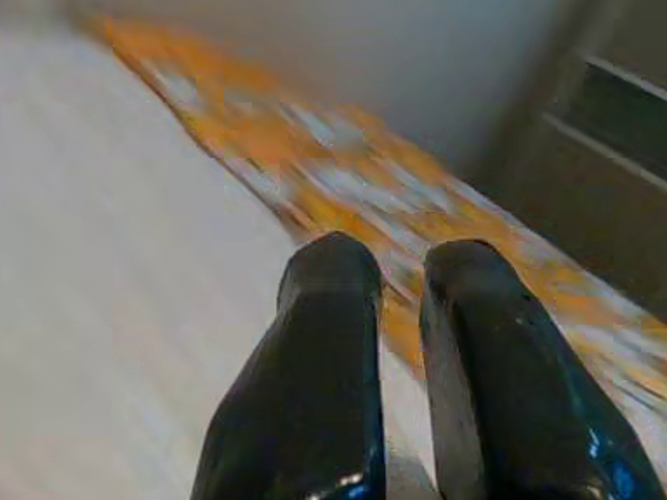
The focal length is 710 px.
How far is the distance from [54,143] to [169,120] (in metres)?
0.248

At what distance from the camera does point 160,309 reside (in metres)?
0.619

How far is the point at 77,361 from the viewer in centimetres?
51.8

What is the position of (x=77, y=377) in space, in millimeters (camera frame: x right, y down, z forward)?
(-178, 88, 506)

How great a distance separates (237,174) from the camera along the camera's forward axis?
0.950 m

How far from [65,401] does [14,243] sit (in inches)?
7.01

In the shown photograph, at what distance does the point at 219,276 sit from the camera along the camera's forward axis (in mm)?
716

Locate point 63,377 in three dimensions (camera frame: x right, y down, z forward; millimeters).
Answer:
(-185, 87, 500)

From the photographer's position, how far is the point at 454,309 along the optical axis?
0.082 metres

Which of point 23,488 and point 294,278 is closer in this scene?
point 294,278

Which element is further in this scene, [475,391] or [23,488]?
[23,488]

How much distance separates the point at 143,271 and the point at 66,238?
0.240ft

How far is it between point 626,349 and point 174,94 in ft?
2.638

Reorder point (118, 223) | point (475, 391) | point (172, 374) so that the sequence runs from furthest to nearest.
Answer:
point (118, 223), point (172, 374), point (475, 391)

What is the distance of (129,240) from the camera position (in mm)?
687

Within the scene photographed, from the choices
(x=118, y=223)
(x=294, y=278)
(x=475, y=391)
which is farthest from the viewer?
(x=118, y=223)

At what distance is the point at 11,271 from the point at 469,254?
1.775 ft

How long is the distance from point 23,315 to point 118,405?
10.3 cm

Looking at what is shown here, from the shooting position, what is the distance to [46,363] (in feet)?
1.642

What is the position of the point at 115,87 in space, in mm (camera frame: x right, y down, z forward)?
(-313, -233, 1008)

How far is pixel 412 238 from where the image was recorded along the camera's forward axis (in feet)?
3.482

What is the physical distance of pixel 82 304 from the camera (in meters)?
0.575
